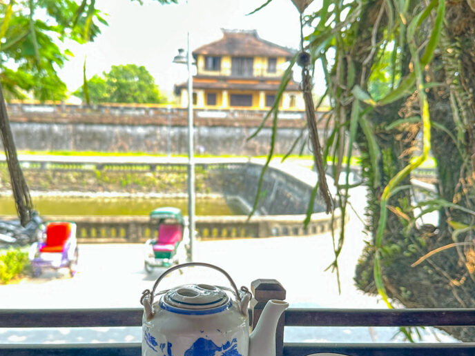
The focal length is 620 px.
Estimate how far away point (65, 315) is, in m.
0.610
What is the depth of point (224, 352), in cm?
50.0
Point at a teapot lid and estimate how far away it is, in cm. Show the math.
Location: (196, 299)
Edge pixels: (160, 299), (230, 299)
Apparent size = 230 - 160 = 70 px
Actual size ≈ 5.9 cm
Distance = focal length · actual size / apparent size = 620 · 5.9 / 70 = 52.3 cm
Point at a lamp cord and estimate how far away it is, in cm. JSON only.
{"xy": [7, 132], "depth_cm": 59.1}
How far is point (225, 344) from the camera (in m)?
0.500
